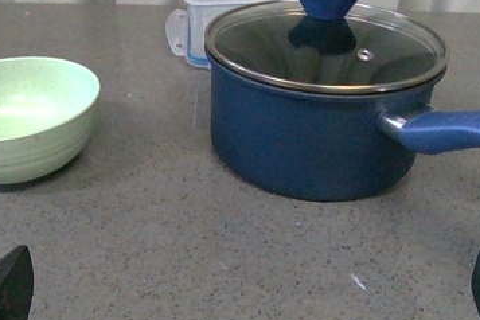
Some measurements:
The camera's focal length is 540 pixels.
Query: Does the green bowl at pixel (x=7, y=120) lie left or right of the jaws?
Options: right | left
Result: left
